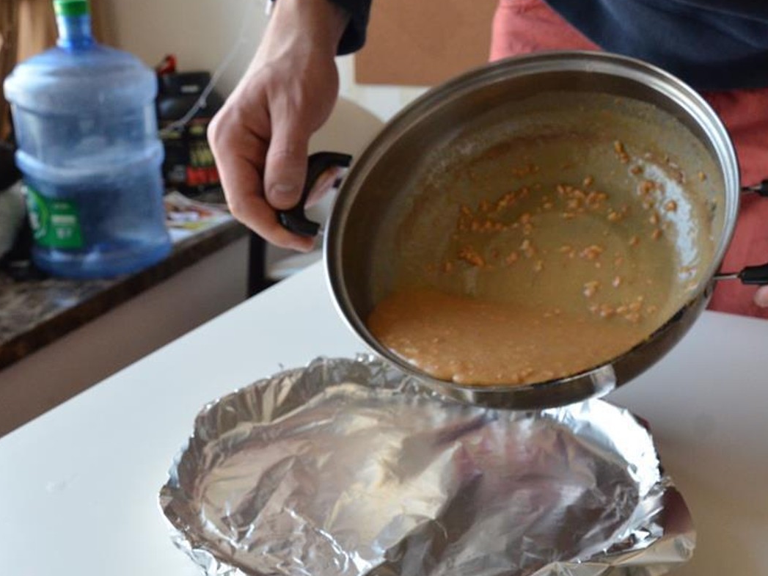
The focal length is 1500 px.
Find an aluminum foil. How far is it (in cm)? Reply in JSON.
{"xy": [419, 509], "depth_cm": 90.1}
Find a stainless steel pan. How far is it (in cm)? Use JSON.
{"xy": [492, 123], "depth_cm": 96.5}
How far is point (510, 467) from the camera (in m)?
0.947
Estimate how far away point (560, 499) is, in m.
0.909
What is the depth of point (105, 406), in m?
0.994
